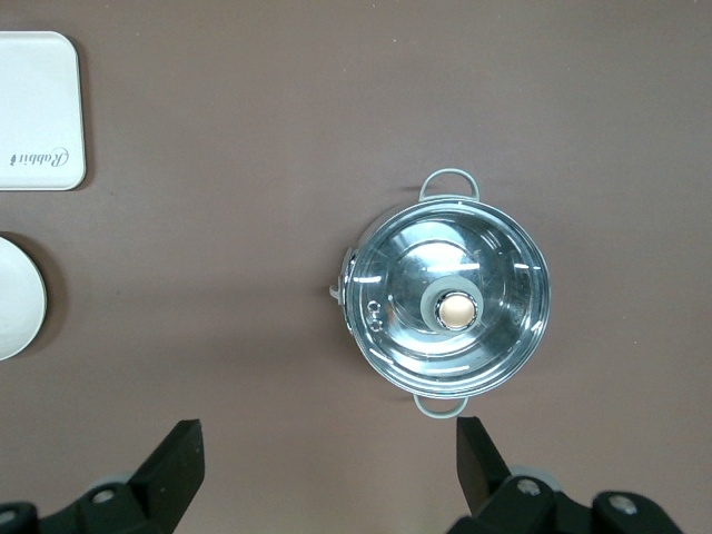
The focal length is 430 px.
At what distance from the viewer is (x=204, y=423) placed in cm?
67.2

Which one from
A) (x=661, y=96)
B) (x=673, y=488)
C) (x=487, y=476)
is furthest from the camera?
(x=673, y=488)

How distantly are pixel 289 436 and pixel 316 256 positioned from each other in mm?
287

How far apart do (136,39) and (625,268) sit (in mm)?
783

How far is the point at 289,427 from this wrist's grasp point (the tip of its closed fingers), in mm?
549

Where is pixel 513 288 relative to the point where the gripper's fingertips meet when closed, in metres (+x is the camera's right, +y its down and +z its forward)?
(0.208, -0.034, 0.385)

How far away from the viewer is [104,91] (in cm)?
61.7

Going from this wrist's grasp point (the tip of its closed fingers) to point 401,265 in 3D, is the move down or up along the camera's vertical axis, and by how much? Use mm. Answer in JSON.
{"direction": "up", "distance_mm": 65}

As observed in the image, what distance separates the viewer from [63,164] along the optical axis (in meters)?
0.627

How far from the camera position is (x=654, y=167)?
613 millimetres

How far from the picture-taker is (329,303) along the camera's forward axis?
646 mm

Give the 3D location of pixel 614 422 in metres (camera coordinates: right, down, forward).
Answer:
(0.395, 0.237, 0.658)

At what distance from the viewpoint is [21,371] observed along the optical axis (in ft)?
2.193

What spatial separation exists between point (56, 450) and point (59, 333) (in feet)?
0.632

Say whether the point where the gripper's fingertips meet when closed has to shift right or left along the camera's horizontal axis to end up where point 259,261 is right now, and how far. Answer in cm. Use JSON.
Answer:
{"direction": "left", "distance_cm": 13.6}

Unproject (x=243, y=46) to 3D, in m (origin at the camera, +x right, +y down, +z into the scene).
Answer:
(-0.164, -0.316, 0.606)

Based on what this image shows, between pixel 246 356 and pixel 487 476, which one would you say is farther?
pixel 246 356

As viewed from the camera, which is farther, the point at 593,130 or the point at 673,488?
the point at 673,488

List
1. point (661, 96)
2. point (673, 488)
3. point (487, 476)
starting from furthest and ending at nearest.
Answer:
1. point (673, 488)
2. point (661, 96)
3. point (487, 476)

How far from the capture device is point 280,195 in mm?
629

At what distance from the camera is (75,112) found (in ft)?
2.027

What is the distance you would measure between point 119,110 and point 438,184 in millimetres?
476

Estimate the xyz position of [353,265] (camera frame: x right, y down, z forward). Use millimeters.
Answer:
(-7, -4, 527)

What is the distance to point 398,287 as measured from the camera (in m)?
0.595

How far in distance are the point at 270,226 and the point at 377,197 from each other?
0.162 metres

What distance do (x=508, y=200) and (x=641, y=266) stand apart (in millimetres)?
221
